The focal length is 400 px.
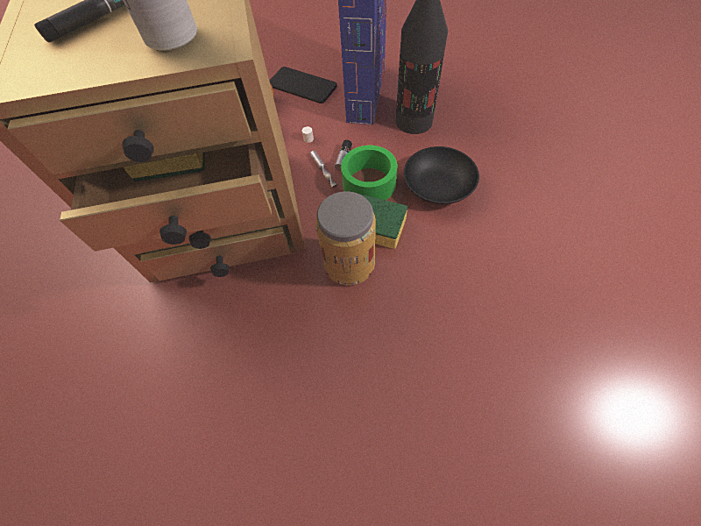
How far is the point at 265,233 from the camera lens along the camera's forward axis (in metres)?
0.598

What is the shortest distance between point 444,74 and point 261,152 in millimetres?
550

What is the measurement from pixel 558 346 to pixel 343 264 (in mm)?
332

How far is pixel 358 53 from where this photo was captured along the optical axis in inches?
27.13

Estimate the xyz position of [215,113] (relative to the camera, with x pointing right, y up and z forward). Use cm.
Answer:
(-13.7, 15.1, 40.3)

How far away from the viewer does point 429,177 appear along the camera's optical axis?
2.418ft

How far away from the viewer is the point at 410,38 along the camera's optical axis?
25.28 inches

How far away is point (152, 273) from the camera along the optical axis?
2.028 feet

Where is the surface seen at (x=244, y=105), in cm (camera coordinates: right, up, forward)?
(-12.1, 18.1, 45.9)

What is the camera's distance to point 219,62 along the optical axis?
1.235ft

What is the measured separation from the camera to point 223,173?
1.719ft

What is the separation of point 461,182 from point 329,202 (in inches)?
11.72

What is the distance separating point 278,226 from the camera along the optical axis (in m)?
0.618

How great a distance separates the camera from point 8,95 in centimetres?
36.6

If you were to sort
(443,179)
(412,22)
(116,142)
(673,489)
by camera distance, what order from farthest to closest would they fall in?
(443,179) > (412,22) > (673,489) > (116,142)

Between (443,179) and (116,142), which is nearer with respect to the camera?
(116,142)

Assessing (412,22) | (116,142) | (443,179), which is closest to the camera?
(116,142)

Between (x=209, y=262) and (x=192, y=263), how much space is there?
1.01 inches

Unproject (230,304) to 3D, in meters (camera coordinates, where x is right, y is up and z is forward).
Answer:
(-0.190, -0.066, 0.631)

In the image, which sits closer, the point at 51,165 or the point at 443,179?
the point at 51,165

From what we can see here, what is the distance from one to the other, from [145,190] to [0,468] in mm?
415

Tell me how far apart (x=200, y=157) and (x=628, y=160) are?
2.449 ft

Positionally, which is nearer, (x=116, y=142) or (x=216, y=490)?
(x=116, y=142)
